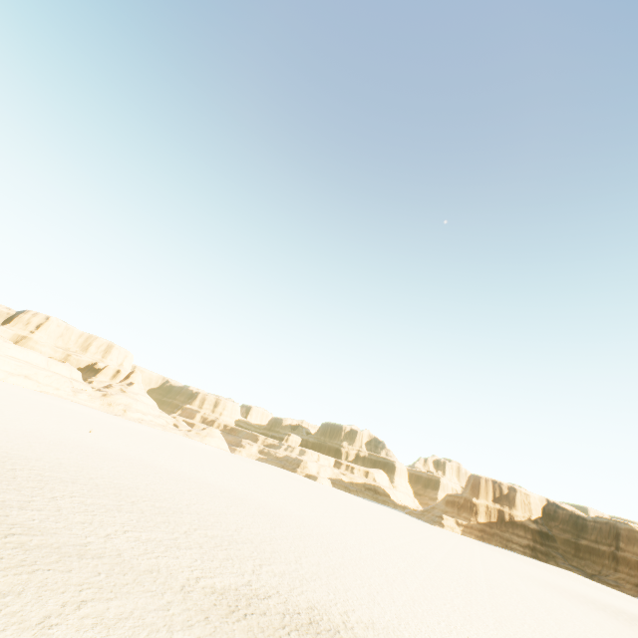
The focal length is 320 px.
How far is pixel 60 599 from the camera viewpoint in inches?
267

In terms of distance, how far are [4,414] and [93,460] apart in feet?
45.8

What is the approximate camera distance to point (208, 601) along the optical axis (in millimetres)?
8703

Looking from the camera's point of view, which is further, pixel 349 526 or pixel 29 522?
pixel 349 526

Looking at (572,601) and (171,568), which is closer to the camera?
(171,568)

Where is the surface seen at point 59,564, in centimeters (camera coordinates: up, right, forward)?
(-619, -654, 804)

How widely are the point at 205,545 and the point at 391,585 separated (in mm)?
9827

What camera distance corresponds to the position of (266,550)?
48.8ft

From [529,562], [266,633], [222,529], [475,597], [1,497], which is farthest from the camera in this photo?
[529,562]

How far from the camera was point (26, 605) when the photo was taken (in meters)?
6.27

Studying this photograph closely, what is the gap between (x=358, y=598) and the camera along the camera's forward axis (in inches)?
502

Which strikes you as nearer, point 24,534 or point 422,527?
point 24,534

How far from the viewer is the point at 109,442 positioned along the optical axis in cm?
3300

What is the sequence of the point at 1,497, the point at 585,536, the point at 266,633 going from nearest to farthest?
the point at 266,633
the point at 1,497
the point at 585,536

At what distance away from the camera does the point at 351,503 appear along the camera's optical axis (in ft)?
202

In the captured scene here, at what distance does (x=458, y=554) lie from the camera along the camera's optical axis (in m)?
38.5

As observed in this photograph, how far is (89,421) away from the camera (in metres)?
48.1

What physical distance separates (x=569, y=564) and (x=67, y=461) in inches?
3894

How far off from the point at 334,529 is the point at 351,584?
13719 millimetres

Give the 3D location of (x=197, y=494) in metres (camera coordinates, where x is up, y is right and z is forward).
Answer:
(-12.13, -8.35, 21.98)

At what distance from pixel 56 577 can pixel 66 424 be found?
3622 centimetres

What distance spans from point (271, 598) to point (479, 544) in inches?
2955

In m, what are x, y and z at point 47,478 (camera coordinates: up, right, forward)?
(-7.23, -12.27, 14.41)
